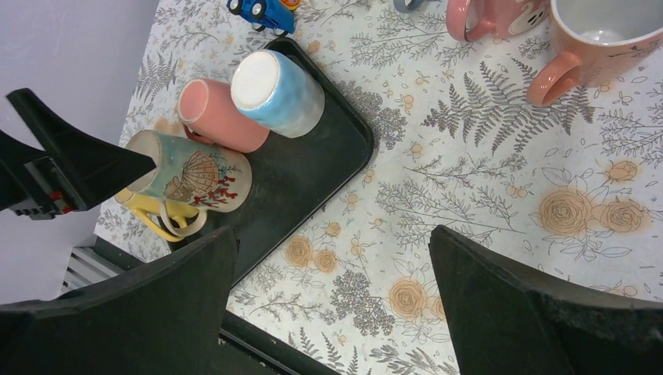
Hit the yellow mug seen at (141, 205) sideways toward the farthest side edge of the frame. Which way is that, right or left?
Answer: right
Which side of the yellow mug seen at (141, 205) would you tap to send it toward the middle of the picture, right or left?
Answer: left
